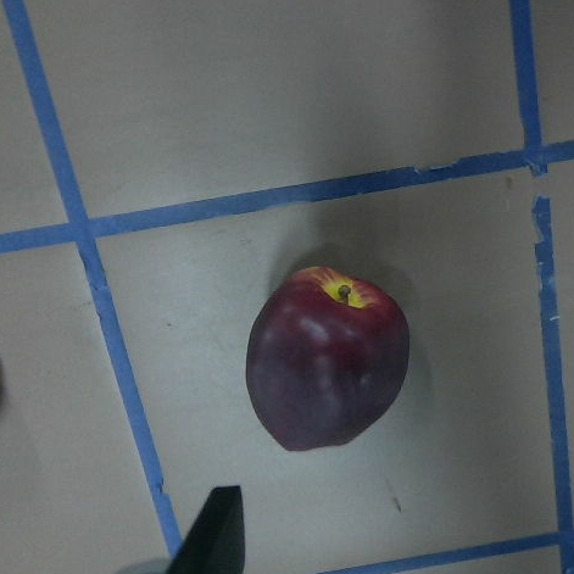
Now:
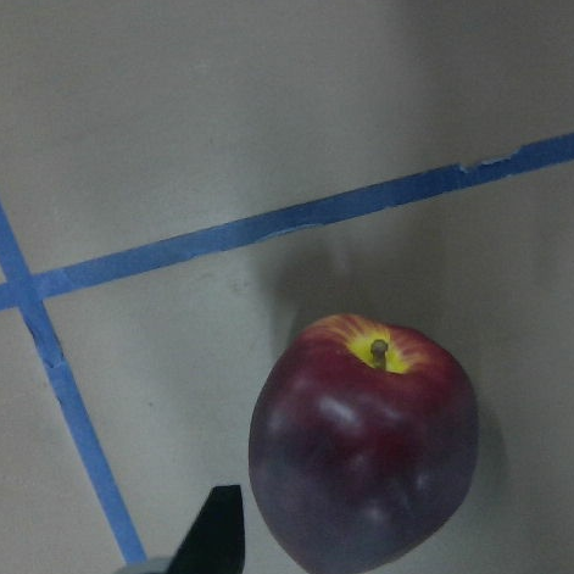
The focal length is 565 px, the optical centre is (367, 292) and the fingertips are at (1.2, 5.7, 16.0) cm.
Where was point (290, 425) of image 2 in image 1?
[279, 334]
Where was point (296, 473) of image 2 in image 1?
[280, 367]
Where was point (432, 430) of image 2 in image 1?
[376, 346]
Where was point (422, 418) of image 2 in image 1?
[370, 338]
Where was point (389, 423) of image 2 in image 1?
[348, 338]
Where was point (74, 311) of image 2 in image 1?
[118, 249]
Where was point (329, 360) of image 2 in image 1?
[309, 294]
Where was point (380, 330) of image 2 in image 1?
[346, 280]
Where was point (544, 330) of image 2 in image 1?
[466, 294]
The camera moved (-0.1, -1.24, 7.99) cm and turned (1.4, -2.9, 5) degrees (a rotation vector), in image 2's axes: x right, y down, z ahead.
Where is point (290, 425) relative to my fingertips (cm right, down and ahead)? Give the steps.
In image 1: (279, 334)
Lens distortion: small
Without the rotation = (279, 334) rotated by (-1.4, 2.9, -5) degrees = (312, 354)
Shift in y = 354 − 425 = -71 px
Pixels from centre = 354 − 292 = 62 px
Depth = (focal length × move down − pixels from centre × move ahead) / shift = (565 × (-1.24) − 62 × 7.99) / (-71) = (-700.6 − 495.38) / (-71) = -1195.98 / (-71) = 16.8 cm
Right of the camera = (x − centre x) × depth / focal length = (290 − 367) × 16.8 / 565 = -2.3 cm
Down from the camera = (y − centre y) × depth / focal length = (425 − 292) × 16.8 / 565 = 4.0 cm
Offset = (right, down, depth) − fingertips = (-2.3, 4.0, 16.8) − (1.2, 5.7, 16.0) = (-3.5, -1.7, 0.8) cm
Would closing now pinch that exact spot? maybe
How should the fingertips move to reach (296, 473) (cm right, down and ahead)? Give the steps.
In image 1: (280, 367)
Lens distortion: small
Without the rotation = (280, 367) rotated by (-1.4, 2.9, -5) degrees = (316, 387)
Shift in y = 387 − 473 = -86 px
Pixels from centre = 387 − 292 = 95 px
Depth = (focal length × move down − pixels from centre × move ahead) / shift = (565 × (-1.24) − 95 × 7.99) / (-86) = (-700.6 − 759.05) / (-86) = -1459.65 / (-86) = 17.0 cm
Right of the camera = (x − centre x) × depth / focal length = (296 − 367) × 17.0 / 565 = -2.1 cm
Down from the camera = (y − centre y) × depth / focal length = (473 − 292) × 17.0 / 565 = 5.4 cm
Offset = (right, down, depth) − fingertips = (-2.1, 5.4, 17.0) − (1.2, 5.7, 16.0) = (-3.3, -0.3, 1.0) cm
Would closing now pinch that exact spot? maybe
